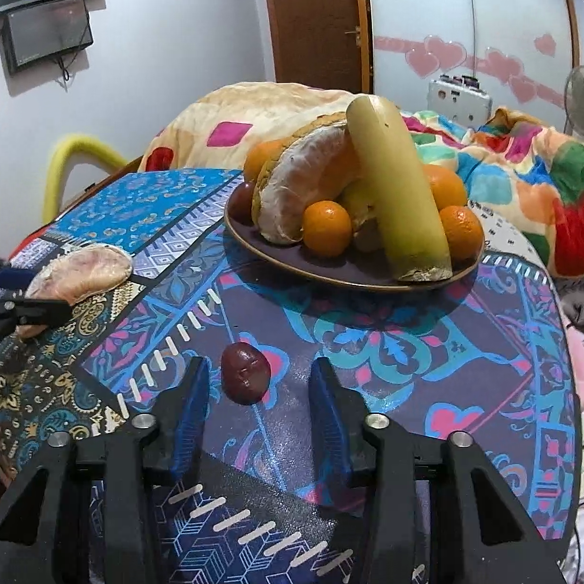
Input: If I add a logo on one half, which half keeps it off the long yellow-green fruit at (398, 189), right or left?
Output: left
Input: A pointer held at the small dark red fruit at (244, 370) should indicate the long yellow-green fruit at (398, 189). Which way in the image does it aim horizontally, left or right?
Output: right
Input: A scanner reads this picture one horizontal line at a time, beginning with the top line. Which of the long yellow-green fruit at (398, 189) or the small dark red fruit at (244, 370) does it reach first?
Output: the long yellow-green fruit
